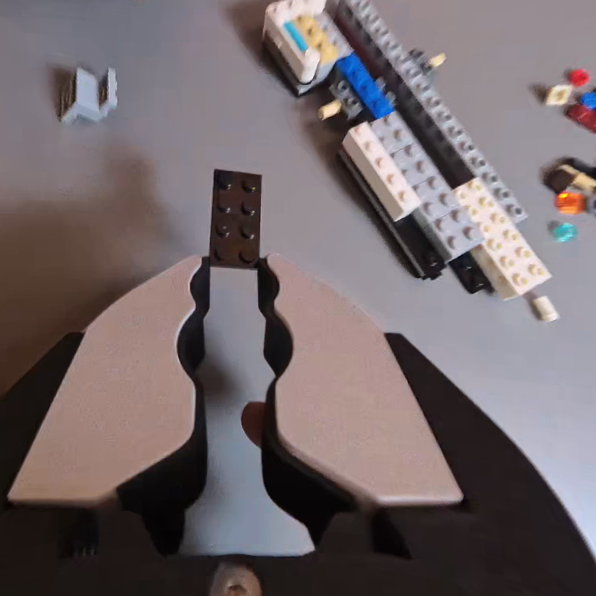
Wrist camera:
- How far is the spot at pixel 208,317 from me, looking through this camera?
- 16.8 cm
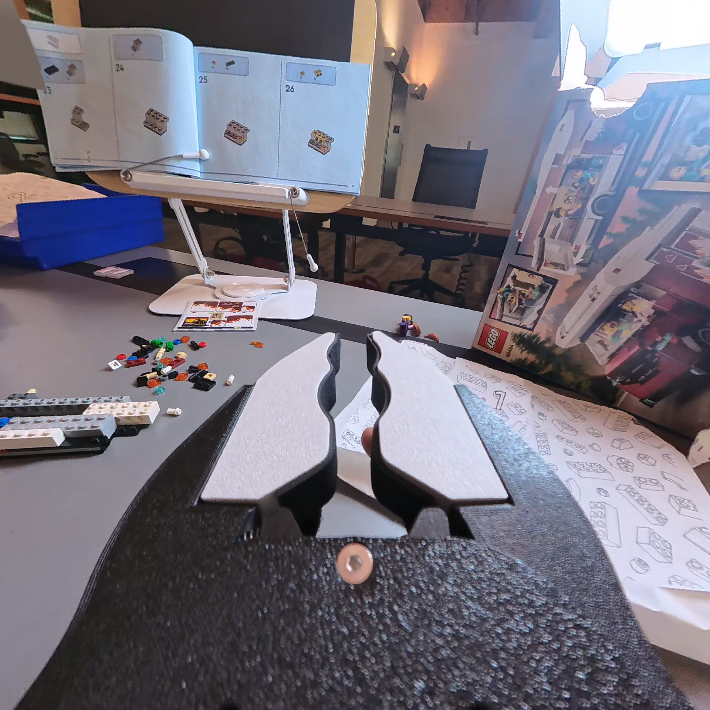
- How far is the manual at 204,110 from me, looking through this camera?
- 32.9 cm
